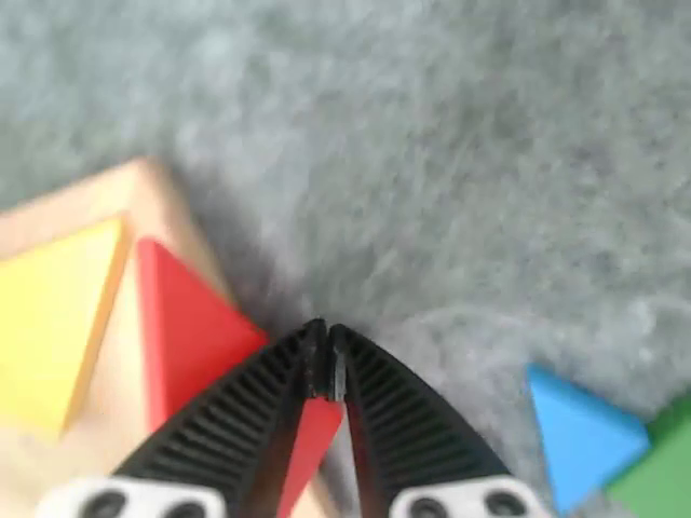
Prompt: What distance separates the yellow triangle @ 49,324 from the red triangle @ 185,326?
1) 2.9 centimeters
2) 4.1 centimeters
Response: 2)

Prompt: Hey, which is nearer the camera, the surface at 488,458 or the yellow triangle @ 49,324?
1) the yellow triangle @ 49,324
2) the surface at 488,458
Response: 2)

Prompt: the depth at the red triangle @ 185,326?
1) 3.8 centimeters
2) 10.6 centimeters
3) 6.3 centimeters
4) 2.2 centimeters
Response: 2)

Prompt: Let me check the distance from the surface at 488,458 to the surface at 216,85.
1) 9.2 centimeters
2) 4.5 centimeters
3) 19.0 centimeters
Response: 1)

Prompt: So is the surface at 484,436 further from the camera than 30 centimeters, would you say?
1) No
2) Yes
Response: 1)

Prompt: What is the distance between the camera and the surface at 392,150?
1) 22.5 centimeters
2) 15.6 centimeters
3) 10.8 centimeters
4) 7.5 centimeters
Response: 3)

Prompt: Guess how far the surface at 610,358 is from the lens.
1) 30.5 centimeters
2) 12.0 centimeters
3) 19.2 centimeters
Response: 2)

